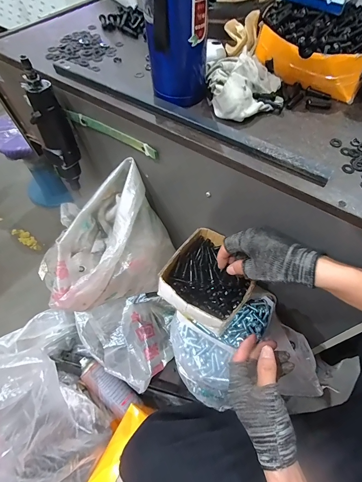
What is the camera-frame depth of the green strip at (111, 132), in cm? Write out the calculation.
Opposite edges: (65, 112), (158, 156)
Real size parallel to the image plane ≈ 16.8 cm
Size in the image = √((158 - 65)² + (156 - 112)²) = 103 px
Focal length ≈ 270 px
Depth = focal length · real size / size in the image = 270 · 16.8 / 103 = 44.0 cm
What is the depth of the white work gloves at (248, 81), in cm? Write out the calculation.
Opposite edges: (206, 82), (281, 82)
Real size parallel to the image plane ≈ 11.1 cm
Size in the image = 281 - 206 = 75 px
Depth = focal length · real size / size in the image = 270 · 11.1 / 75 = 40.0 cm
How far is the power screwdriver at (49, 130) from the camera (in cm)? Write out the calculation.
Opposite edges: (21, 55), (78, 189)
Real size parallel to the image plane ≈ 25.5 cm
Size in the image = √((78 - 21)² + (189 - 55)²) = 146 px
Depth = focal length · real size / size in the image = 270 · 25.5 / 146 = 47.2 cm
